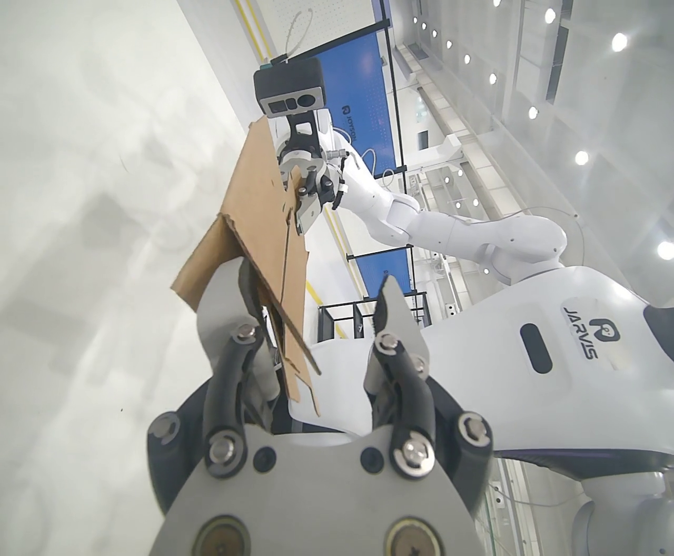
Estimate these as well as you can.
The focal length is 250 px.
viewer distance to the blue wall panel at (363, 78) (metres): 2.35
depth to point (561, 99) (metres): 3.22
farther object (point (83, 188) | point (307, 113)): point (307, 113)
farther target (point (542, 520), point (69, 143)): point (542, 520)
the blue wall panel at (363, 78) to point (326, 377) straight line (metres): 2.86
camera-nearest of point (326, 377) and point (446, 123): point (326, 377)
